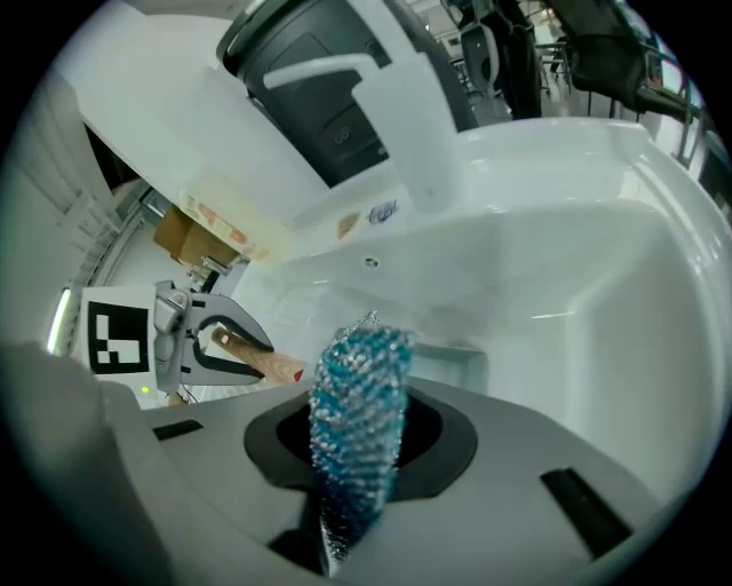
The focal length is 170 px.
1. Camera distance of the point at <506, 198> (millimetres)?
The camera is 101 millimetres from the point at <506, 198>.
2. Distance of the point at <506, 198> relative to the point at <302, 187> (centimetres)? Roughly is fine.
Straight line: 51 centimetres.
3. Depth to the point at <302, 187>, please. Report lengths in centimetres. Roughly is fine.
44 centimetres or so.
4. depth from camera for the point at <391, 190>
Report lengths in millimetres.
188 millimetres from the camera.
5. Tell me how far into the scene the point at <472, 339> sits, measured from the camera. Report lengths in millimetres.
Depth: 208 millimetres.
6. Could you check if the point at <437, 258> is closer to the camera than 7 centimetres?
No
